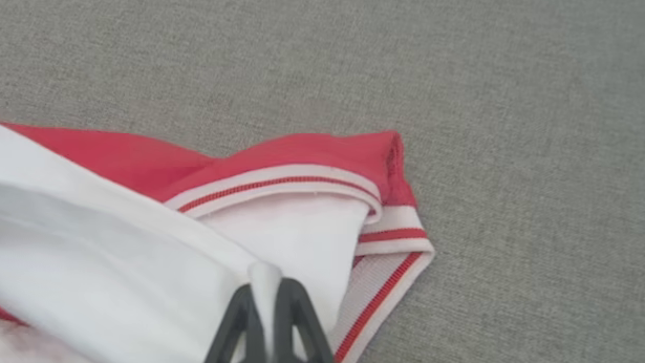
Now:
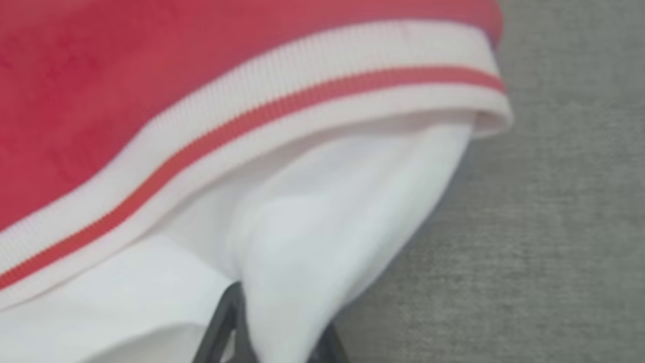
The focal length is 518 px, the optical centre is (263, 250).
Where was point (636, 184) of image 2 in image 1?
out of view
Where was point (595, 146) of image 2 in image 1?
out of view
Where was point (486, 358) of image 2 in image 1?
out of view
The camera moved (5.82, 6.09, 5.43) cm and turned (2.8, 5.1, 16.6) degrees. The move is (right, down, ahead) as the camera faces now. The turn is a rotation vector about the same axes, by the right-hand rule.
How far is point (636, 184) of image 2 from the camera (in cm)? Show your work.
In image 1: out of view, so can't triangulate
Depth ≈ 9.5 cm
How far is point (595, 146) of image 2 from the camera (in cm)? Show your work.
In image 1: out of view, so can't triangulate
Depth ≈ 9.8 cm
